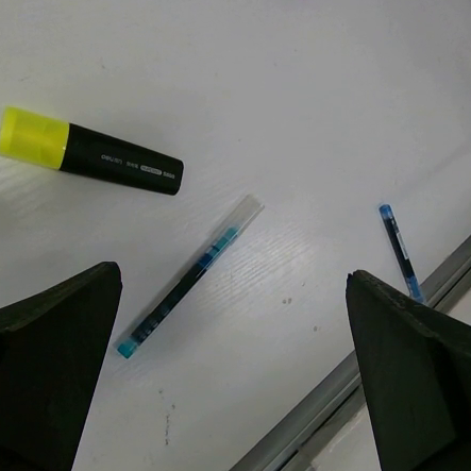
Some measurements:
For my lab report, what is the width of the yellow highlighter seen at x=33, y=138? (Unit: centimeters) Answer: 2.6 centimeters
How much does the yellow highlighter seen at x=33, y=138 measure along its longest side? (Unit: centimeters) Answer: 10.3 centimeters
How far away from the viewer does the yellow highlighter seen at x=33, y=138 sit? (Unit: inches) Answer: 8.6 inches
